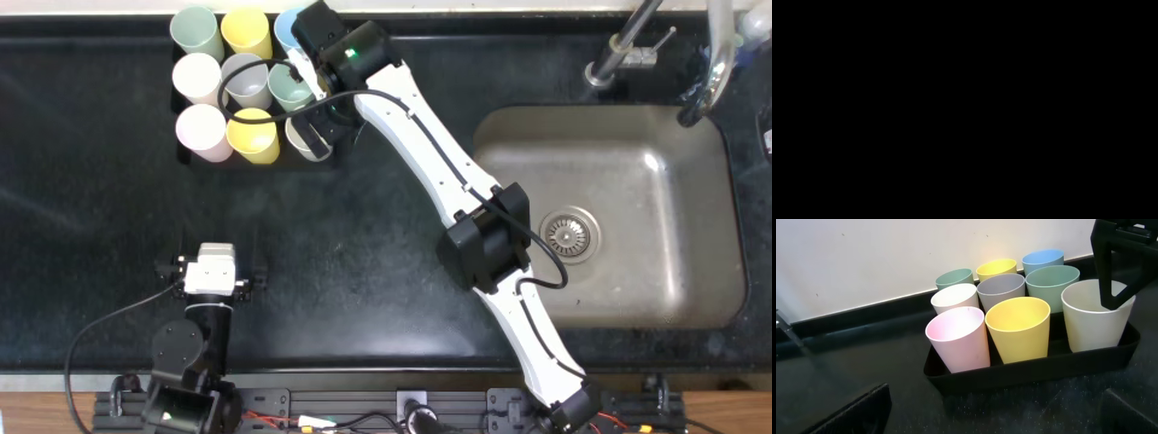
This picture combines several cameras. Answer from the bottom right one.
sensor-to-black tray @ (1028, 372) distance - 26.0 centimetres
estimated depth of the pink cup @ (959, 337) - 24.2 centimetres
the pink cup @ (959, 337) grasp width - 6.7 centimetres
